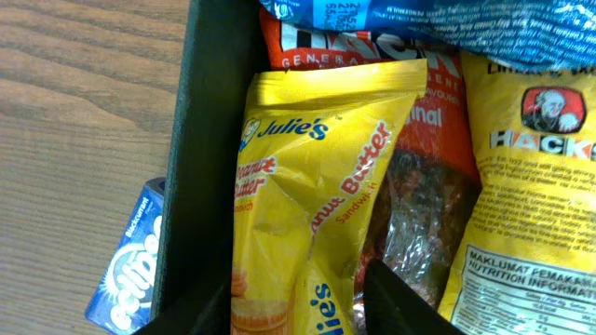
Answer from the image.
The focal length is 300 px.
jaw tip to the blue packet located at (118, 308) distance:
10.3 cm
